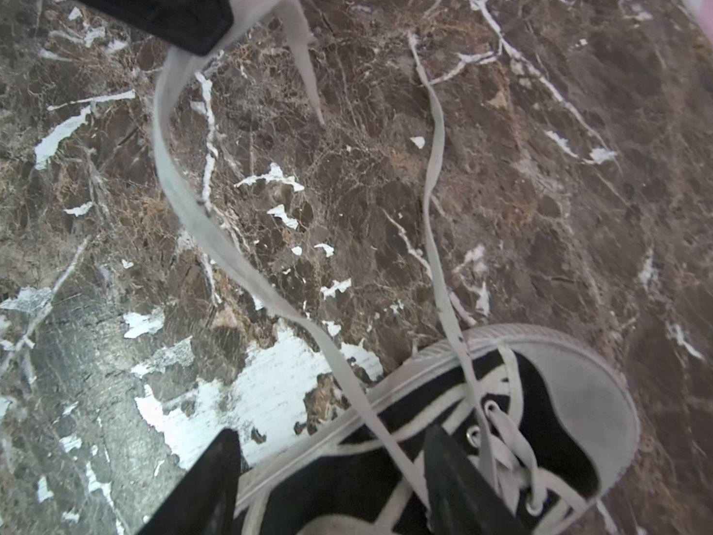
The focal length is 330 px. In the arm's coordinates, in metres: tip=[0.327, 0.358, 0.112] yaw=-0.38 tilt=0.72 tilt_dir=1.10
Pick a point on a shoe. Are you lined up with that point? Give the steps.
Shoe: pixel (332, 491)
Going straight down, the gripper lands at: (314, 397)
Offset right in the image: about 0.004 m
Offset up in the image: about -0.024 m
Image right, in the arm's axes = (cos(yaw), sin(yaw)) = (cos(-0.38), sin(-0.38)) = (0.929, -0.371)
Image up, in the arm's axes = (-sin(yaw), cos(yaw)) = (0.371, 0.929)
Move = offset right * image right + offset up * image up = 0.004 * (0.929, -0.371) + (-0.024) * (0.371, 0.929) = (-0.005, -0.024) m
Target = tip + move = (0.327, 0.358) + (-0.005, -0.024) = (0.322, 0.334) m
Distance to move = sqrt((-0.005)^2 + (-0.024)^2) = 0.025 m
Lined up (within 0.02 m)? 0.025 >= 0.02, so no
